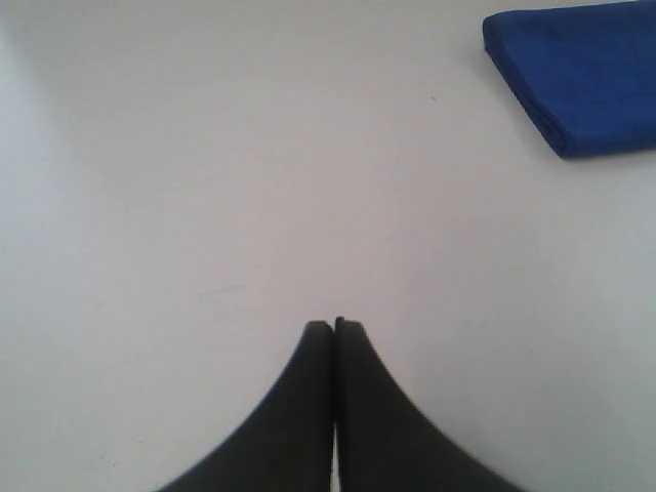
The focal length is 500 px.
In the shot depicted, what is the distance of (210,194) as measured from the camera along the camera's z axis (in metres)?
0.350

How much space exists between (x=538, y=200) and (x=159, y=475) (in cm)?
26.5

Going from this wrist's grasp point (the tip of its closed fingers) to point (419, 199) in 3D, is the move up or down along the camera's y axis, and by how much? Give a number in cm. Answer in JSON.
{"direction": "up", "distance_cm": 4.8}

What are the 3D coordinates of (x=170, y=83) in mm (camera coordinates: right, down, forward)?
(-142, -128, 464)

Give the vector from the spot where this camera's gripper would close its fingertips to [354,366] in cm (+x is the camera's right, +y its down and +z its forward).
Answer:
(0.3, -0.6, -2.7)

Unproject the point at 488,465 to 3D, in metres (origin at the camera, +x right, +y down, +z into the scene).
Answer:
(0.070, 0.104, 0.218)

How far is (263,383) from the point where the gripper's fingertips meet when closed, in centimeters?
14.2

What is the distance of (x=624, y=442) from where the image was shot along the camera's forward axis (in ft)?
0.720

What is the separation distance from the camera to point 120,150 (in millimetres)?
394

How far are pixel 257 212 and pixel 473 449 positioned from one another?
0.189m

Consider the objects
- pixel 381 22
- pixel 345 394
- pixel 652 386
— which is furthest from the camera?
pixel 381 22

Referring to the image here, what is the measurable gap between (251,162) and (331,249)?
0.108 metres

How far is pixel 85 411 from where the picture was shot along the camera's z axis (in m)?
0.245

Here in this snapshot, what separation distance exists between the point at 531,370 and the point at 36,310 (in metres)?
0.268

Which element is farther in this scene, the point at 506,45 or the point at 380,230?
the point at 506,45

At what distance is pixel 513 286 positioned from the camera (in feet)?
0.918

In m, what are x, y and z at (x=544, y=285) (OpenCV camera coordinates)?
(0.120, 0.034, 0.279)

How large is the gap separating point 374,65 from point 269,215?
21.1 centimetres

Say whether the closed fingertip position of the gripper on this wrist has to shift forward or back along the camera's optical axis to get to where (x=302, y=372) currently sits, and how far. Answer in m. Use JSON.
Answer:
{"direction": "back", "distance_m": 0.029}

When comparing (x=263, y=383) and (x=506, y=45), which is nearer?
(x=263, y=383)

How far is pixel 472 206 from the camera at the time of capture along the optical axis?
32.6 cm

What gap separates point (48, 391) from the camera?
253mm

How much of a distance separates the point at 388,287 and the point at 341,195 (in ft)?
0.273

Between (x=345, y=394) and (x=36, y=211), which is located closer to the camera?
(x=345, y=394)

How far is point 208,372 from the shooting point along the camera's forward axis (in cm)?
25.6

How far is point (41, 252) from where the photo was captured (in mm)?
320

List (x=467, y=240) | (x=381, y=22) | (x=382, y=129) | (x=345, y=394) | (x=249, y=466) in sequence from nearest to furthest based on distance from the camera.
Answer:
(x=249, y=466), (x=345, y=394), (x=467, y=240), (x=382, y=129), (x=381, y=22)
